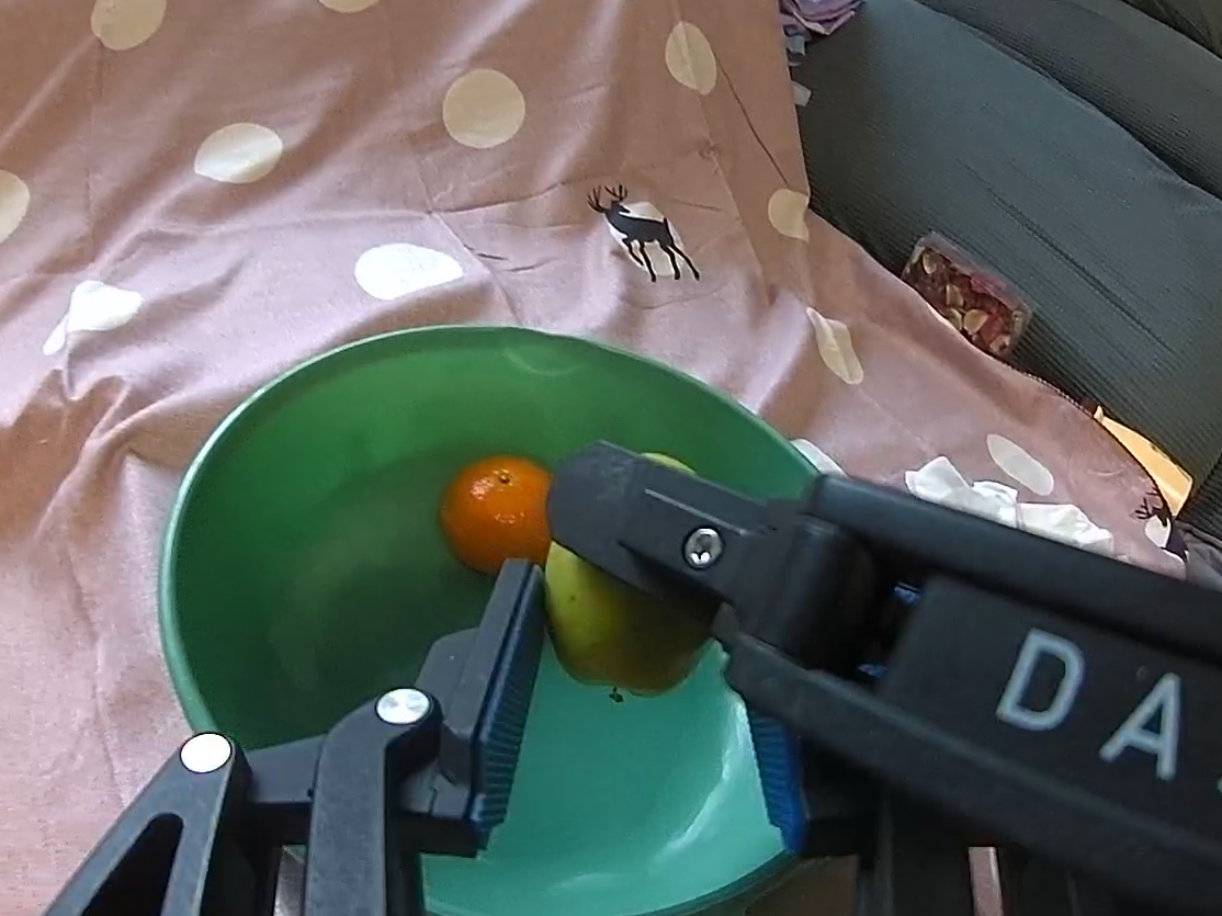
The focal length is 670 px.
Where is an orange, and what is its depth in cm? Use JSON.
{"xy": [491, 515], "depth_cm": 22.8}
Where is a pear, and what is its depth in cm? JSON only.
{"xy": [621, 630], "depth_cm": 10.3}
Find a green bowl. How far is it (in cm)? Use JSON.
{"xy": [262, 575], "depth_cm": 18.5}
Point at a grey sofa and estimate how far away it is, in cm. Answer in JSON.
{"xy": [1060, 136], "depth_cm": 57.5}
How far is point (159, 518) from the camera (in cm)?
18.4
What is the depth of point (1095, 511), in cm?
45.9
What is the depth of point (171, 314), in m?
0.282
